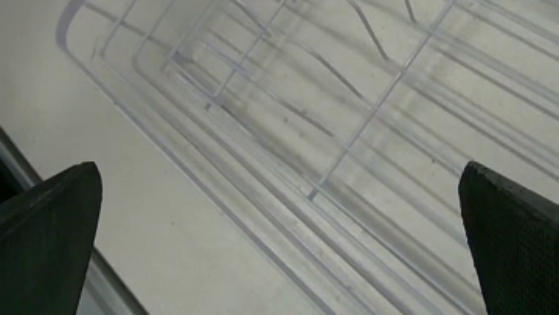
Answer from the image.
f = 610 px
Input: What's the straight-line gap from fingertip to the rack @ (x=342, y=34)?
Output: 29.3 cm
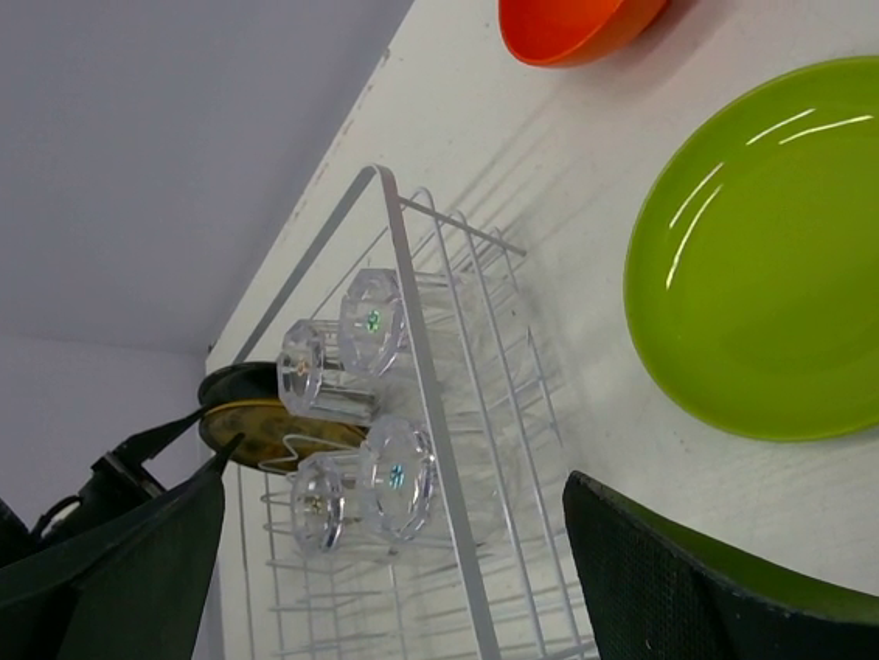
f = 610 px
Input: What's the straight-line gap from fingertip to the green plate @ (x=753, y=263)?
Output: 20.6 cm
